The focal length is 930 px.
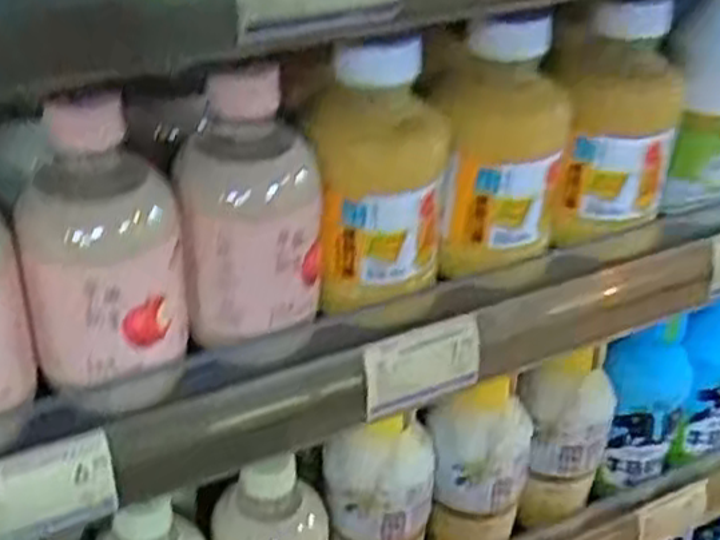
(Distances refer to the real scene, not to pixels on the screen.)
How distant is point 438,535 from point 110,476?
28.9 centimetres

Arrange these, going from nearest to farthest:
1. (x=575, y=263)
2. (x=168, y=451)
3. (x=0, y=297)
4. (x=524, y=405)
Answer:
1. (x=0, y=297)
2. (x=168, y=451)
3. (x=575, y=263)
4. (x=524, y=405)

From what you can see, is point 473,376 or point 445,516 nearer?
point 473,376

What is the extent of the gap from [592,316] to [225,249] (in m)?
0.22

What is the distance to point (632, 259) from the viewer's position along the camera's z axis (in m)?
0.53

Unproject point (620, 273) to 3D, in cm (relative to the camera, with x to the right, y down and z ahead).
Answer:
(14.7, 0.2, 53.4)

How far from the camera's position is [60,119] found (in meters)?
0.36

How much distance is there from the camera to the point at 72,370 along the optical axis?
393mm

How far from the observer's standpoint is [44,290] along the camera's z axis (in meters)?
0.38

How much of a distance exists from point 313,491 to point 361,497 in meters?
0.03

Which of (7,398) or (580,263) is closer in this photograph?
(7,398)

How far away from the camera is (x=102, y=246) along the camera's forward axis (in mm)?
383

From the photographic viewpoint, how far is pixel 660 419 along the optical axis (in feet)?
2.09

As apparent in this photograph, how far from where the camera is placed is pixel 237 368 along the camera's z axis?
0.43m

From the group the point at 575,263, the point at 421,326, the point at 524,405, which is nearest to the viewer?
the point at 421,326

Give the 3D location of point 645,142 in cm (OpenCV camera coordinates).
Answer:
(15.4, -6.9, 51.2)

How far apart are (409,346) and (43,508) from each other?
185 mm

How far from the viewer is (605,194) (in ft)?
1.73

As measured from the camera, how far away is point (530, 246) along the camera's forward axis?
510 mm

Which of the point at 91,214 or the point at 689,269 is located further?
the point at 689,269

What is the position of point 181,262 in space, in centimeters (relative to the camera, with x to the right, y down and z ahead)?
(-8.0, -0.3, 41.3)

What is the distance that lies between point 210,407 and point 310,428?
5.3 centimetres

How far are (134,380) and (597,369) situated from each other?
32.9 centimetres
